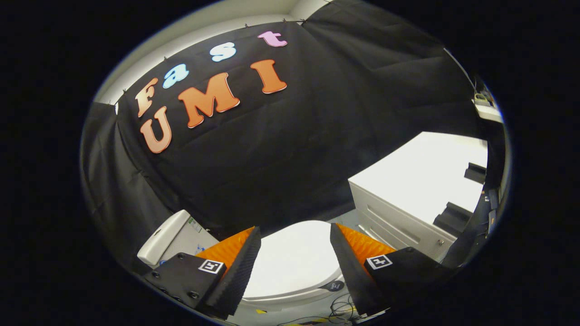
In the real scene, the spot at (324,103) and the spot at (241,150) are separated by 0.661 metres, point to point.
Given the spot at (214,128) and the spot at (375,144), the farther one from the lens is the spot at (375,144).
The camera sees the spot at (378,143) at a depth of 0.997 metres.
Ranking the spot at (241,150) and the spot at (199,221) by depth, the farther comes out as the spot at (199,221).
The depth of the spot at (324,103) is 0.912 metres.
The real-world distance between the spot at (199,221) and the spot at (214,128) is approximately 0.932 metres.
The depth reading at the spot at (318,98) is 0.898 metres.
